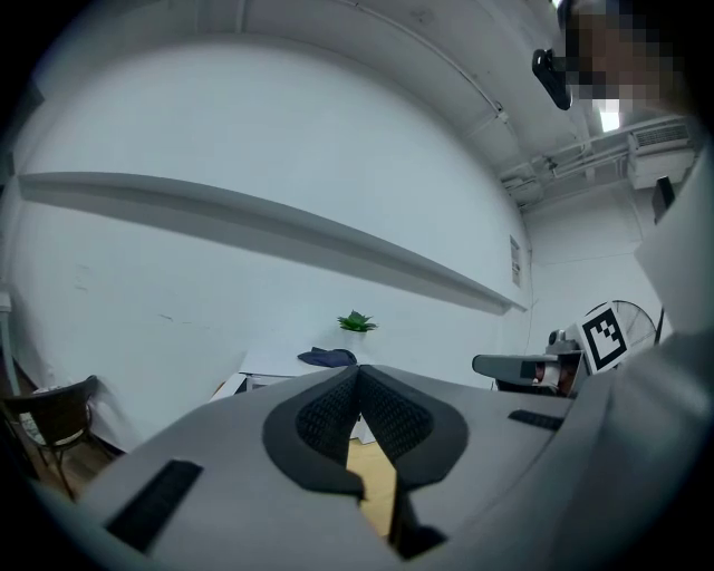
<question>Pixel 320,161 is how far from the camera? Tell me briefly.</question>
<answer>Depth: 59.3 centimetres.</answer>
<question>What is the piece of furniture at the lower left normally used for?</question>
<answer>Sitting on</answer>
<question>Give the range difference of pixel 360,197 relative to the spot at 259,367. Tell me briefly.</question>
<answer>The gap is 29.4 centimetres.</answer>
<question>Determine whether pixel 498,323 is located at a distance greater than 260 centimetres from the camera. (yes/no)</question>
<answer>No.</answer>
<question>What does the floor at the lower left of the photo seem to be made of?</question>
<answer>It looks like brown wood or a wood-look material.</answer>
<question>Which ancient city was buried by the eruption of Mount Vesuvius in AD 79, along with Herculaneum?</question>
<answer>Pompeii</answer>
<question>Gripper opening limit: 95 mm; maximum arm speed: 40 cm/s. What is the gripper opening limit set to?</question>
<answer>95 mm</answer>
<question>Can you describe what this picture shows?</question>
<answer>A wide fisheye view past a gripper's dark jaws shows a white-walled room with a green plant, a dark cloth item on a white surface, a brown chair and a black-and-white square marker.</answer>
